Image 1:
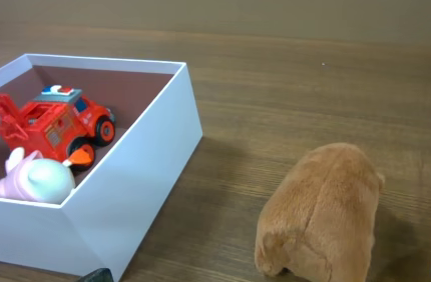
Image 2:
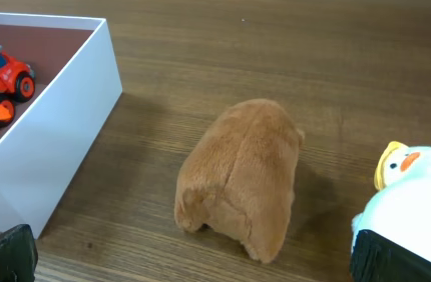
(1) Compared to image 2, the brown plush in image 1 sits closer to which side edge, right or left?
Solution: Right
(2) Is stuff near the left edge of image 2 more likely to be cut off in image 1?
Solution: No
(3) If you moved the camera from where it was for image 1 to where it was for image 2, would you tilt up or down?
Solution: Down
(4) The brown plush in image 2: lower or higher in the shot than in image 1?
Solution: Higher
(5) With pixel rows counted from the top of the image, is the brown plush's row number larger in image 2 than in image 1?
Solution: No
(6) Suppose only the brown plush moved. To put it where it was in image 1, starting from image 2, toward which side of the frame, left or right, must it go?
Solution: Right
